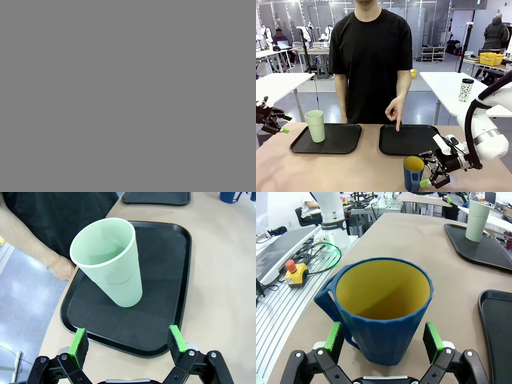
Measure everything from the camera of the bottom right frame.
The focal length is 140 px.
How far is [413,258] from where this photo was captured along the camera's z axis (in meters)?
0.369

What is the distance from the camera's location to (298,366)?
7.0 cm

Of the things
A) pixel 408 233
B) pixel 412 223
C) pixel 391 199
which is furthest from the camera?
pixel 391 199

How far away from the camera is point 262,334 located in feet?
1.132

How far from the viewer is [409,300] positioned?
0.486ft

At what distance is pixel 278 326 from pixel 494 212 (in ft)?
13.769

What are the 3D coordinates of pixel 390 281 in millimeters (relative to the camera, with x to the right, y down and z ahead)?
(7, -11, 150)

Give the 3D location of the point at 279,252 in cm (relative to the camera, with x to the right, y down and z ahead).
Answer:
(-57.4, -20.9, 62.9)

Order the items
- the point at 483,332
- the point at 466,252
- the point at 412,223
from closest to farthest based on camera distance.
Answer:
the point at 483,332 < the point at 466,252 < the point at 412,223

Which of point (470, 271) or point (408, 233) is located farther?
point (408, 233)

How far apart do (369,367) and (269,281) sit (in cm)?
59.8

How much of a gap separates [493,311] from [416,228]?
43.6 centimetres

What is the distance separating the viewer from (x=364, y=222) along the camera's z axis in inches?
73.95

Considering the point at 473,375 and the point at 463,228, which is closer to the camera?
the point at 473,375

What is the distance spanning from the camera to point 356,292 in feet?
0.470

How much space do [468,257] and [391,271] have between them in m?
0.323

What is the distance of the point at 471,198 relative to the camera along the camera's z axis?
10.187ft

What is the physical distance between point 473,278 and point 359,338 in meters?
0.317

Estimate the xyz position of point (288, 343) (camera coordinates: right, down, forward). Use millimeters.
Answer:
(-158, 87, 191)

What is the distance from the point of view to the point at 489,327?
20.3cm

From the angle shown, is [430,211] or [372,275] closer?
[372,275]

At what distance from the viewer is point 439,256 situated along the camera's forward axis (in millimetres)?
378

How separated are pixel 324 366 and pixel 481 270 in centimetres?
41.2
